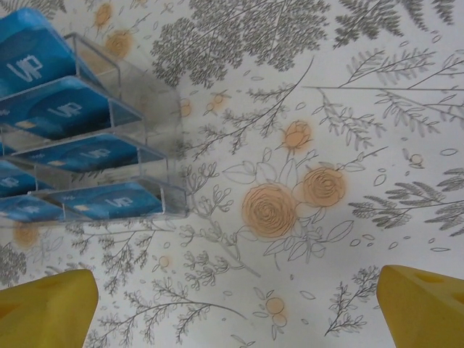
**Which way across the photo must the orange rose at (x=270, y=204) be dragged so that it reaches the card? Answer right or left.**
left

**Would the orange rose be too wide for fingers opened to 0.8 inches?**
yes

